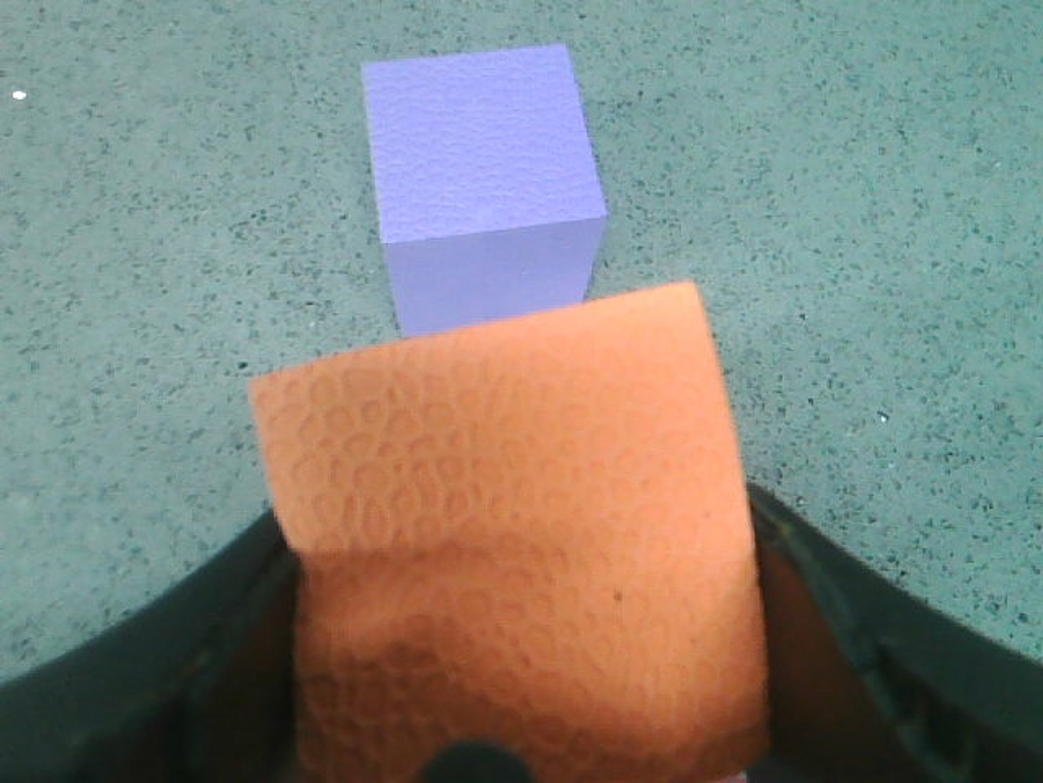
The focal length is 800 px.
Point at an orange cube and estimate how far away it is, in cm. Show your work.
Location: (515, 540)
Edges: (302, 584), (752, 525)
Apparent size = sqrt((752 - 302)**2 + (584 - 525)**2) = 454 px
True size ~ 5.3 cm
Distance = focal length * true size / apparent size = 800 * 5.3 / 454 = 9.3 cm
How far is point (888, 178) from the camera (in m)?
0.29
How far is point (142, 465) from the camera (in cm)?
24.0
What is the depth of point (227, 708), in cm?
7.4
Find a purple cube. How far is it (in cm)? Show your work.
Location: (479, 173)
Edges: (377, 200), (597, 174)
Apparent size = sqrt((597 - 377)**2 + (200 - 174)**2) = 222 px
True size ~ 5.9 cm
Distance = focal length * true size / apparent size = 800 * 5.9 / 222 = 21.3 cm
